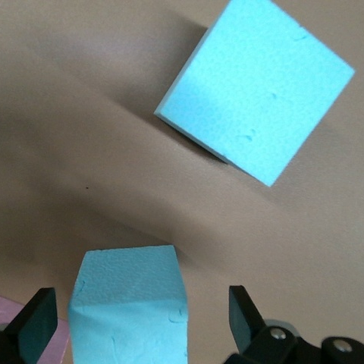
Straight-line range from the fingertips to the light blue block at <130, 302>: 2.6 cm.
